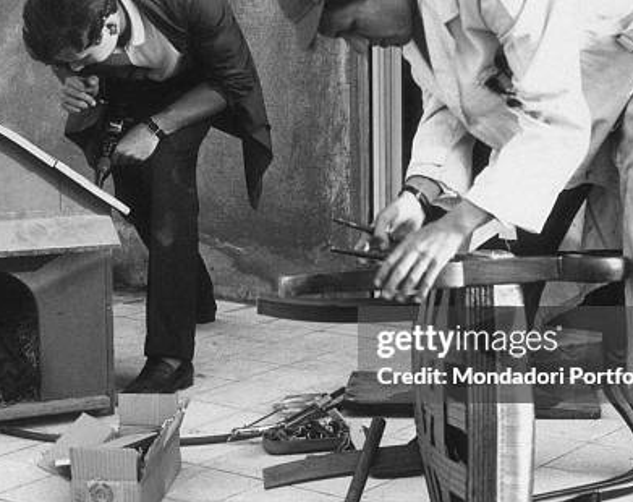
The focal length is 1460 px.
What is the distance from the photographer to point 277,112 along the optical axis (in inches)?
256

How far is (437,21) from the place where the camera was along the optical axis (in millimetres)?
3164

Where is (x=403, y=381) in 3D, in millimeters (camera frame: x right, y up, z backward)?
(303, -453, -5096)

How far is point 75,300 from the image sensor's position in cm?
469

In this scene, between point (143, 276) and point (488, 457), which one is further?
point (143, 276)

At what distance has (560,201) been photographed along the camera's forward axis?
12.8 feet

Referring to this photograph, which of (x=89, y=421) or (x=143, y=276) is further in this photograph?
(x=143, y=276)

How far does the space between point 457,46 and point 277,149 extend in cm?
332

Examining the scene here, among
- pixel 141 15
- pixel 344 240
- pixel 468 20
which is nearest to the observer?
pixel 468 20

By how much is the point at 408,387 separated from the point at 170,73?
137 centimetres

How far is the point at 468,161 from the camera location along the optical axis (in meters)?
3.56

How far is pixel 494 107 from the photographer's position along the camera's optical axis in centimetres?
328

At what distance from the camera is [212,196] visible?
6.78m

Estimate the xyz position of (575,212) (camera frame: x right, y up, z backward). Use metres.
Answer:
(0.70, 0.10, -3.96)

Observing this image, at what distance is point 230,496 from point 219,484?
11 centimetres

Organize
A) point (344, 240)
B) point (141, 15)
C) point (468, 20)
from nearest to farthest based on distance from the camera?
point (468, 20)
point (141, 15)
point (344, 240)

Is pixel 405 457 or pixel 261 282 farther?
pixel 261 282

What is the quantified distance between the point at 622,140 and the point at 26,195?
202 cm

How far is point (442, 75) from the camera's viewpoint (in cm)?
329

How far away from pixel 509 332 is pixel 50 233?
1.86 metres

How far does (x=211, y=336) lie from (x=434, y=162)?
274 cm

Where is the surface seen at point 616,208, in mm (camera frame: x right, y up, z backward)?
(738, 106, -3624)

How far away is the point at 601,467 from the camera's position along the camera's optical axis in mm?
4217
